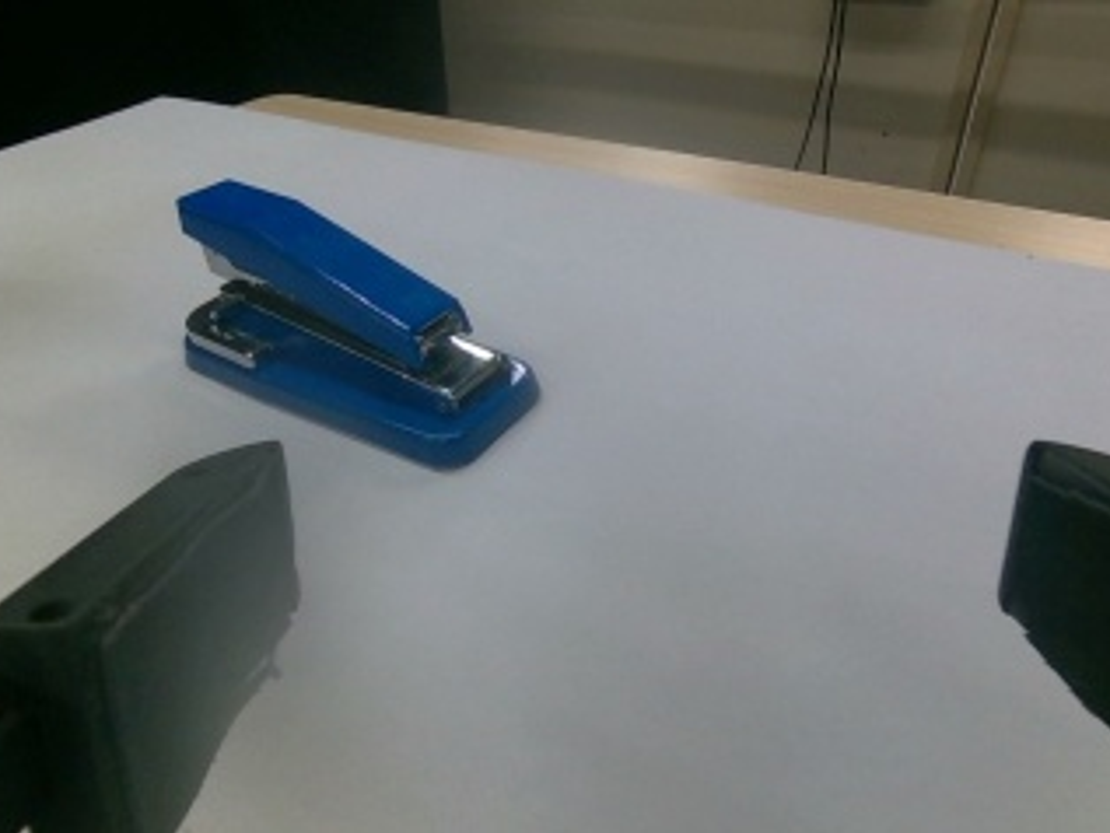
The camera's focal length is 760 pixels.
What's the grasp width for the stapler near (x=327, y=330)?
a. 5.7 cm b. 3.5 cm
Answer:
a
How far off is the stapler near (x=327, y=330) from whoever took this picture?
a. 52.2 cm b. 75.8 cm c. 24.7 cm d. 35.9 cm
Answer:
c
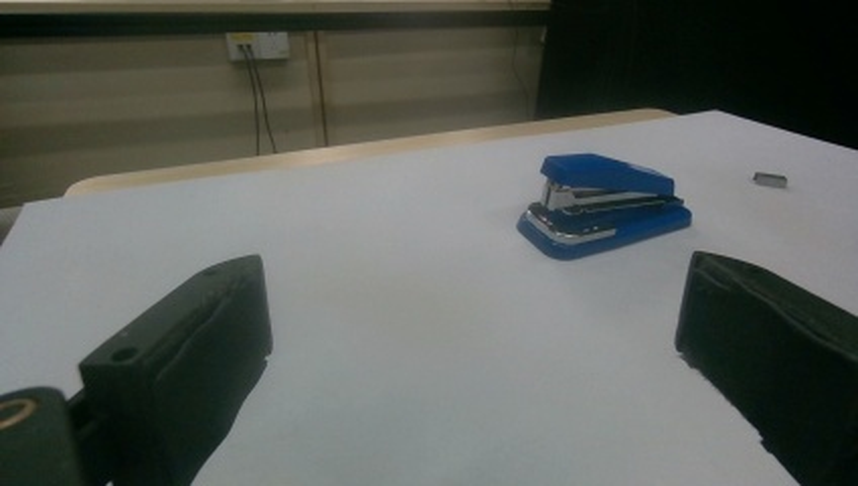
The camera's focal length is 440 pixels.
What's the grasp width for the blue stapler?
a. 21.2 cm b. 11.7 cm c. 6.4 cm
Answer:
c
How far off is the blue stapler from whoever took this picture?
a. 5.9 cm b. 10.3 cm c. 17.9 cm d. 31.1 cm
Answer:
d
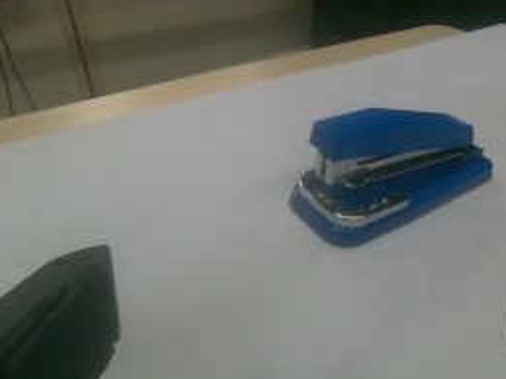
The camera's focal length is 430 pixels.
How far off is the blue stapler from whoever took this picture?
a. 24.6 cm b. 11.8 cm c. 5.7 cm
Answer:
a
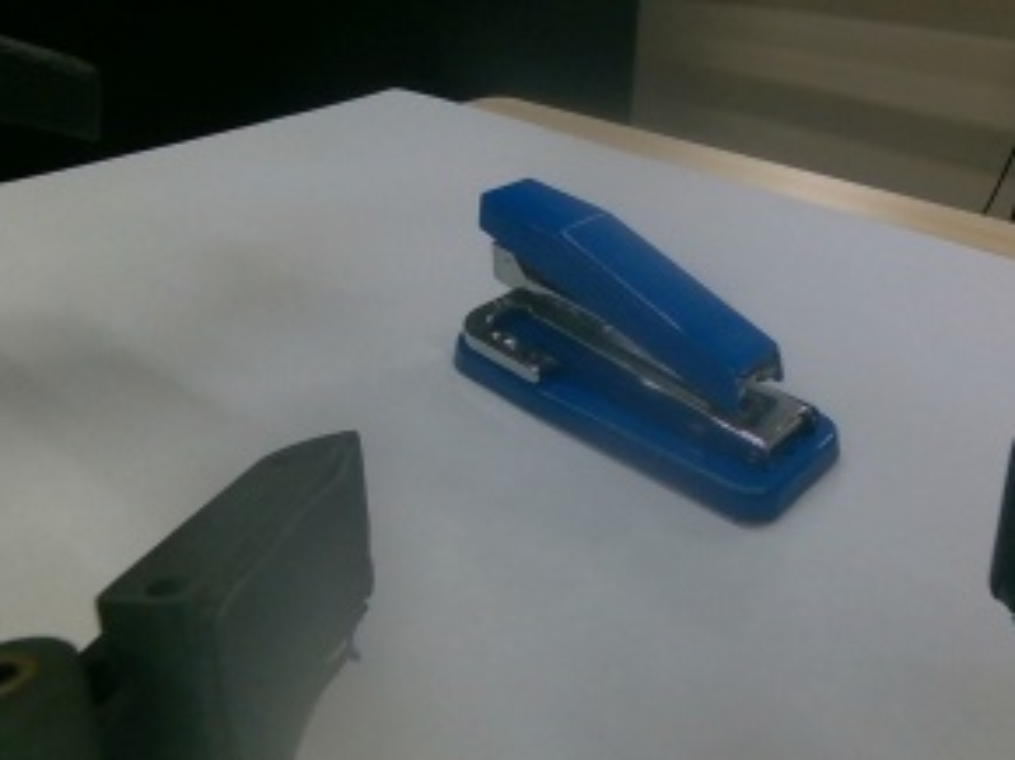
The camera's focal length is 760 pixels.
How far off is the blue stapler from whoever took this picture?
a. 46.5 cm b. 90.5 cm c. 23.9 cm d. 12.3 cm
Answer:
c
